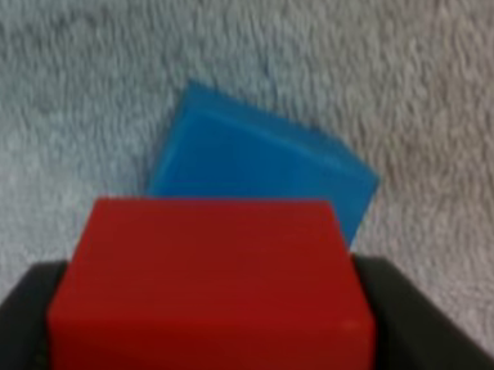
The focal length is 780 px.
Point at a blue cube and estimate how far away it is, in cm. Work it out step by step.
Pixel: (257, 161)
Edges: (167, 136), (364, 215)
Apparent span = √((364 − 167)² + (215 − 136)²) = 212 px
Actual span ≈ 4.1 cm
Distance = focal length × actual span ÷ apparent span = 780 × 4.1 ÷ 212 = 15.1 cm
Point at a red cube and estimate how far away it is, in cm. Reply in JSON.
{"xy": [212, 289], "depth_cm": 9.5}
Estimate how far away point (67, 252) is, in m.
0.199
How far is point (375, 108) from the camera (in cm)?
18.7
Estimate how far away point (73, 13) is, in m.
0.183
